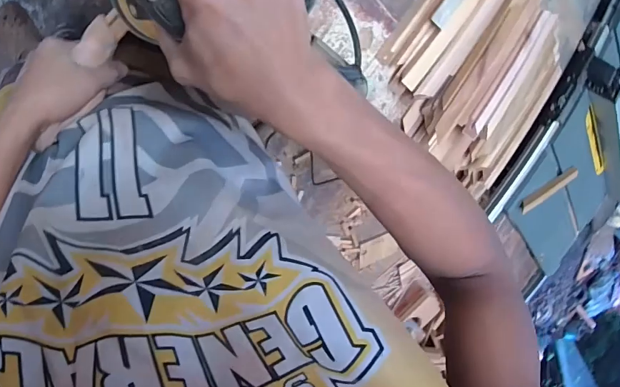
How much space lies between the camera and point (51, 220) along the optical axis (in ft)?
0.827

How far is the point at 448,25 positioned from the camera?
52.3 cm

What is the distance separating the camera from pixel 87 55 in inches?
13.51

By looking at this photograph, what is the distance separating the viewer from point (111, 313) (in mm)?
210

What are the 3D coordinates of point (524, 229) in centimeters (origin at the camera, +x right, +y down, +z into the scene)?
(51.1, 9.1, 95.2)

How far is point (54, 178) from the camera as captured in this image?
27.6 centimetres

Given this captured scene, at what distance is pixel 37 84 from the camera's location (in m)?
0.311

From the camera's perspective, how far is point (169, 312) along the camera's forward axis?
231 mm

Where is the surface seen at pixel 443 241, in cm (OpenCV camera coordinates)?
(10.0, 3.6, 31.6)

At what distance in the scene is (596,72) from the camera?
824 mm

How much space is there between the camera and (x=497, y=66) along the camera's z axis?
542 millimetres
